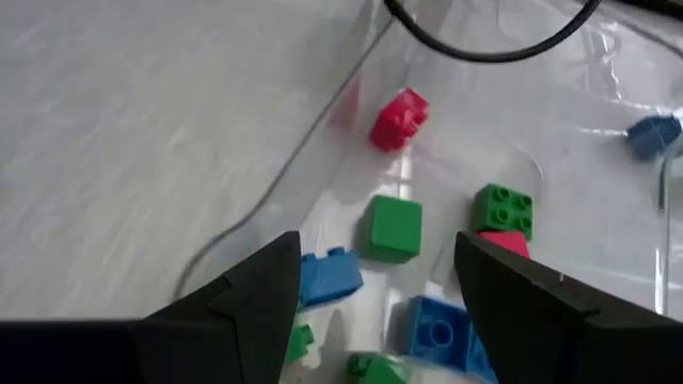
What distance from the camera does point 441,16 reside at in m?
0.330

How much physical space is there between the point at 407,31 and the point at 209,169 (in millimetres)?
215

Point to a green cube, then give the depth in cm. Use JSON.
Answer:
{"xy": [394, 226], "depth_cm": 20.6}

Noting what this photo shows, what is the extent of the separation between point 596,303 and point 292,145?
0.670ft

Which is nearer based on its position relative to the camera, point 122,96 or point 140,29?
point 122,96

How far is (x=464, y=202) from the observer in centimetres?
24.9

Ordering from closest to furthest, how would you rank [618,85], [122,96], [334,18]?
1. [122,96]
2. [334,18]
3. [618,85]

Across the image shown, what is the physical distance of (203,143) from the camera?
23.0 centimetres

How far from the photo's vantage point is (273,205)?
222 mm

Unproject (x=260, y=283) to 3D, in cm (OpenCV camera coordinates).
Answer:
(-1.7, 1.8, 7.1)

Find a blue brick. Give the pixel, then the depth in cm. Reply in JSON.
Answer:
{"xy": [329, 274], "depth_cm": 17.9}

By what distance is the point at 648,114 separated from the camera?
0.327m

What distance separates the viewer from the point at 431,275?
0.221m

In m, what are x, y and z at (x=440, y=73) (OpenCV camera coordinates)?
(0.085, -0.104, 0.298)

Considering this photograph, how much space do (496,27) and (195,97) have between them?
291mm

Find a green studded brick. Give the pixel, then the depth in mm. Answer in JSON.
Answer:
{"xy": [504, 208], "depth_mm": 227}

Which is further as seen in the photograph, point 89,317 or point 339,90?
point 339,90

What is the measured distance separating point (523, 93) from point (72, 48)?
1.180 feet

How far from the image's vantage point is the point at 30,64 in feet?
0.754

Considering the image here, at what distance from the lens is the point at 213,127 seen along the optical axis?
23.6 centimetres
